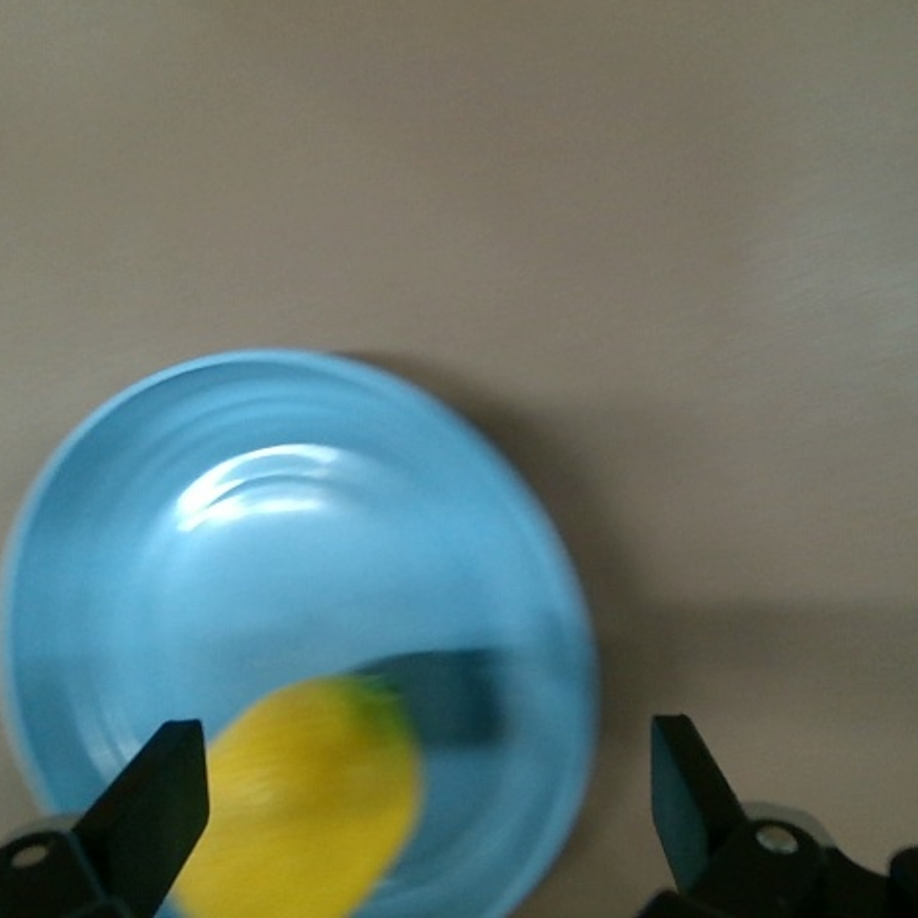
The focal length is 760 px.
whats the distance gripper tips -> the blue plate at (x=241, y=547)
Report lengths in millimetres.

112 millimetres

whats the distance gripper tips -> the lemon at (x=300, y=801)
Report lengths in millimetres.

52 millimetres

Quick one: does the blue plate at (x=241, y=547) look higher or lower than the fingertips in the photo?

higher

